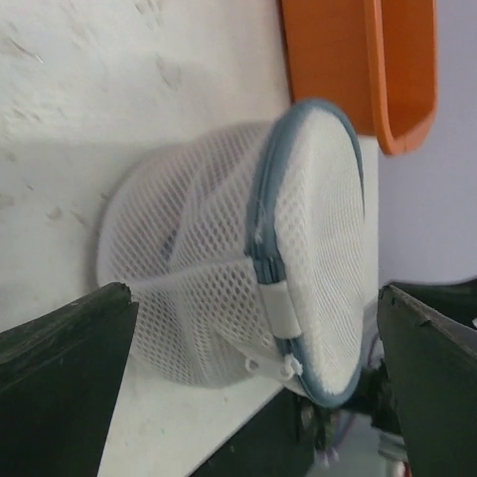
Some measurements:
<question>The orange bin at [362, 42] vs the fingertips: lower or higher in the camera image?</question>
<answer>Higher.</answer>
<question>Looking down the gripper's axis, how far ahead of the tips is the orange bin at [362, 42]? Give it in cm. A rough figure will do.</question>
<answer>29 cm.</answer>
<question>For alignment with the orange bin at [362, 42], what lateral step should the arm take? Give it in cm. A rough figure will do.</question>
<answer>Right by 8 cm.</answer>
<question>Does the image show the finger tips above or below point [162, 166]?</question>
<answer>Below.</answer>
